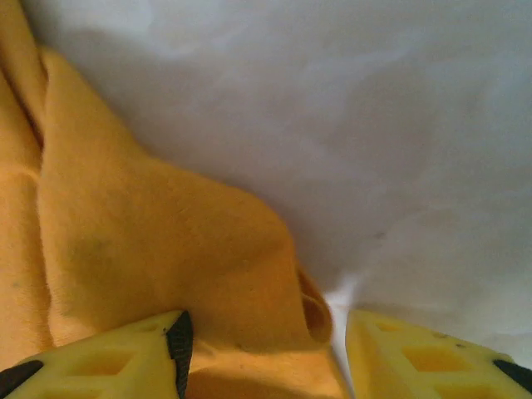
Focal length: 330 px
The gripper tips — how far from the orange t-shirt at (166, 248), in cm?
3.6 cm
